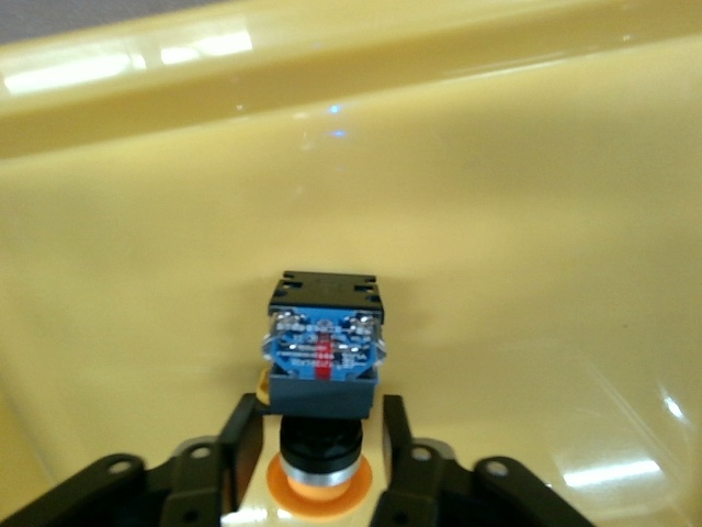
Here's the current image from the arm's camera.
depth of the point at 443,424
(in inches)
About 6.8 in.
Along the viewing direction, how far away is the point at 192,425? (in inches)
About 6.7 in.
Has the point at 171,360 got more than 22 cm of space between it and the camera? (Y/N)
N.
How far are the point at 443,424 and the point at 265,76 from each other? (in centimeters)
About 14.3 cm.
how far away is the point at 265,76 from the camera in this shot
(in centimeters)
About 11.5 cm.
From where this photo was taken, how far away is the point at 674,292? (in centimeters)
About 15.2 cm.
